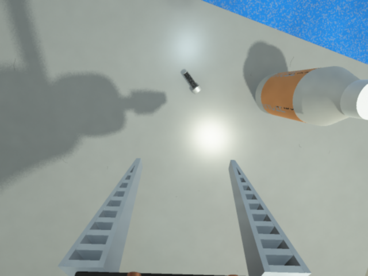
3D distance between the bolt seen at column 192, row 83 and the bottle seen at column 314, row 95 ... 5 inches
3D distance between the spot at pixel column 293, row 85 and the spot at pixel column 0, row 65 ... 13 inches
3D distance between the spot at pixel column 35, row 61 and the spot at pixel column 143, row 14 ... 5 inches
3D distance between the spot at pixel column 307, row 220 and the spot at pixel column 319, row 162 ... 4 inches
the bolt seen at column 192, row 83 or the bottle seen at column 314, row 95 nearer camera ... the bottle
